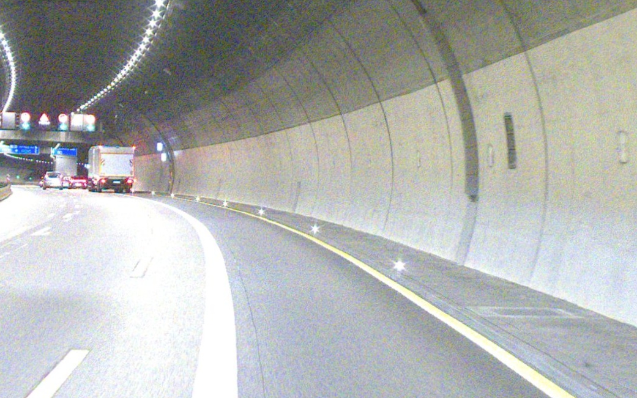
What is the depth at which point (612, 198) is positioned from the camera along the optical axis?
76.0 ft

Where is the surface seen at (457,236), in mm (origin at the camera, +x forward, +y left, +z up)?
(36727, -2430, -664)

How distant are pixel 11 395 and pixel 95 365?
2.23 metres

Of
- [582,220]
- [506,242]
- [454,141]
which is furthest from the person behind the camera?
[454,141]

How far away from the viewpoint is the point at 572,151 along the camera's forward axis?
25.9 meters

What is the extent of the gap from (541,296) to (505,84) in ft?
26.1

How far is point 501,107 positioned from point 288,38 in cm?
3100

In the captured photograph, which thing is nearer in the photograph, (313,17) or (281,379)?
(281,379)

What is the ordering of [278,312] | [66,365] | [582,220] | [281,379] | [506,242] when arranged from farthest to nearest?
1. [506,242]
2. [582,220]
3. [278,312]
4. [66,365]
5. [281,379]

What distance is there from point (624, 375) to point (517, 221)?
50.2 feet

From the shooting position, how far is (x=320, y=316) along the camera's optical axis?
20.7 meters

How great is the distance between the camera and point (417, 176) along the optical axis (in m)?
45.2

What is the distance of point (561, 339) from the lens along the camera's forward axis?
1766 cm

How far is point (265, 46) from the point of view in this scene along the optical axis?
7048 centimetres

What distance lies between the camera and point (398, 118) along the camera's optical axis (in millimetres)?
47815

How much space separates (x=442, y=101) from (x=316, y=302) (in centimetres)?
1613

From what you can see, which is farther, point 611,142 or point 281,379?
point 611,142

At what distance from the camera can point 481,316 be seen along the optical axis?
2091cm

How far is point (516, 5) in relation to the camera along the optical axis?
1059 inches

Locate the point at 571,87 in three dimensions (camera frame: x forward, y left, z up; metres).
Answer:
(25.21, -3.03, 1.33)

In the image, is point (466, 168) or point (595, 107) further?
point (466, 168)

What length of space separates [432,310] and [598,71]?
350 centimetres

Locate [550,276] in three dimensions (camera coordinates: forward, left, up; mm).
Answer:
(26206, -2896, -960)
